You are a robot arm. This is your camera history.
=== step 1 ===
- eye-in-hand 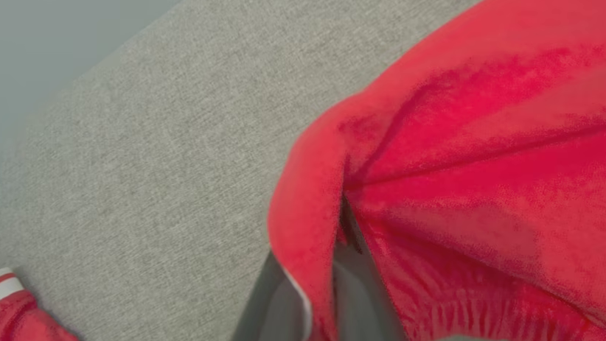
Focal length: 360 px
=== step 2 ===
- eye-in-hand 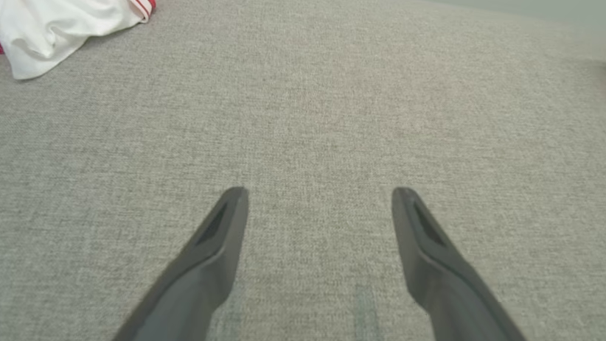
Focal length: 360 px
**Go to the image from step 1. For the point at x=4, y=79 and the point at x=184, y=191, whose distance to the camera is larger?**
the point at x=4, y=79

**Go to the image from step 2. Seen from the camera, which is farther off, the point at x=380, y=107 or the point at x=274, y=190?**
the point at x=380, y=107

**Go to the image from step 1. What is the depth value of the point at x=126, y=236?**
183 mm

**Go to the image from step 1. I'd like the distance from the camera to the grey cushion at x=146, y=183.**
188 mm

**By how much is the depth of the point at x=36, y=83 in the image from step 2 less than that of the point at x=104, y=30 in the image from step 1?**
225 mm

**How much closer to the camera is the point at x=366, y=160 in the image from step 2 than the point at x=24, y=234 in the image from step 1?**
35 mm

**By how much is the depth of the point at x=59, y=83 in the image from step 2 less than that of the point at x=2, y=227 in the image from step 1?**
29 mm

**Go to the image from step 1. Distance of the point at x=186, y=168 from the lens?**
182 mm

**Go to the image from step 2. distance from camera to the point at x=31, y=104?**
177 mm

